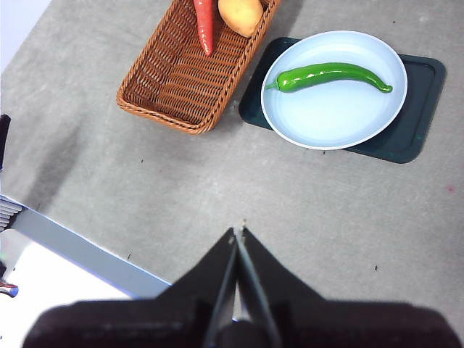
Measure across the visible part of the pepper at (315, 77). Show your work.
True span ≈ 14.2 cm
Opposite edges: (277, 77), (378, 77)
Span in the image = 378 - 277 = 101 px
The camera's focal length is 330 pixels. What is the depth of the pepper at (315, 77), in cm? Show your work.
Distance from the camera = focal length * true span / span in the image = 330 * 14.2 / 101 = 46.4 cm
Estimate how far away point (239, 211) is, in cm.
47.5
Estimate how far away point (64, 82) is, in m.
0.689
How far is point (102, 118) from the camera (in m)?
0.621
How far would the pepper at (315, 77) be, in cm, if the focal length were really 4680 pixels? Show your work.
Distance from the camera = focal length * true span / span in the image = 4680 * 14.2 / 101 = 658.0 cm
